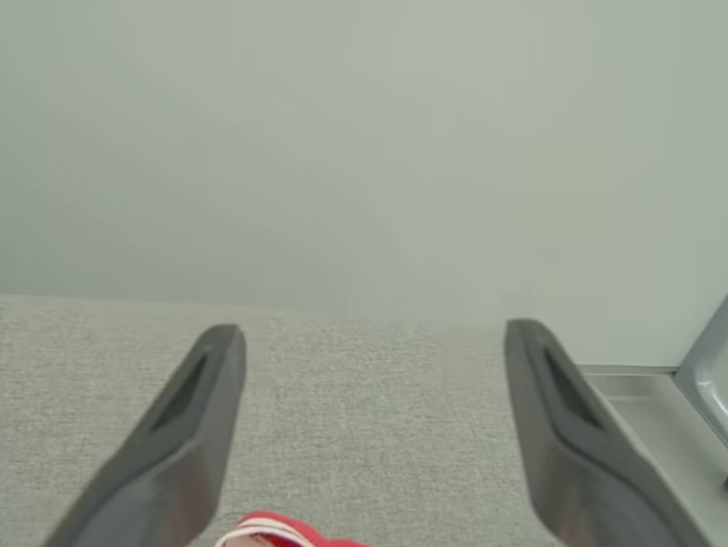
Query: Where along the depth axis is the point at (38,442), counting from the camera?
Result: 0.256 meters.
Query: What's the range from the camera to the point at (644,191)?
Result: 0.779 meters.
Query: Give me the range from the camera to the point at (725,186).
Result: 0.806 meters.
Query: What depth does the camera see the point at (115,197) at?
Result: 0.616 meters.
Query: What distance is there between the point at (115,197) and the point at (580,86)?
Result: 0.472 meters.
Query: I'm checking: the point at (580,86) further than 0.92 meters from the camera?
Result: Nope.
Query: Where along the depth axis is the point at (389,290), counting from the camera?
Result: 0.756 meters.
